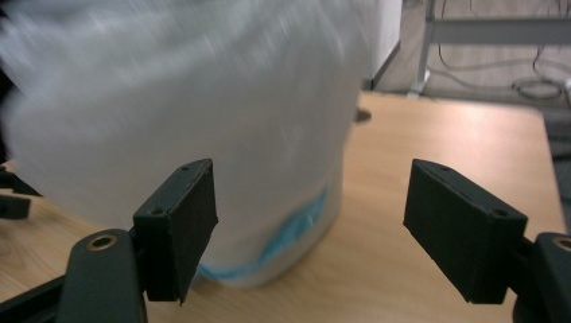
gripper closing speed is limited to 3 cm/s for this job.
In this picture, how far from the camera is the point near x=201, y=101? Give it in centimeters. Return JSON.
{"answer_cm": 12.4}
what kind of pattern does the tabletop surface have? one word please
woodgrain
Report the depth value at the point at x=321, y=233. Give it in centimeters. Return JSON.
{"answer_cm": 29.5}
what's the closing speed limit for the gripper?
the gripper's closing speed is limited to 3 cm/s.
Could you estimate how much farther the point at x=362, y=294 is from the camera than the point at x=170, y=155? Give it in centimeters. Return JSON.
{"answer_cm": 11.8}
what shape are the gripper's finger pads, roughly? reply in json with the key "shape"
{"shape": "blocky, roughly rectangular"}
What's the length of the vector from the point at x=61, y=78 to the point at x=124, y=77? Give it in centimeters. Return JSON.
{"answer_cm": 2.5}
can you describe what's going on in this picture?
a black two-fingered gripper is open above a light wooden table. on the left there's a big blurry object that looks covered in translucent white plastic, with a bit of blue near its bottom. in the background you can see a grey metal frame and some loose cables on the floor.
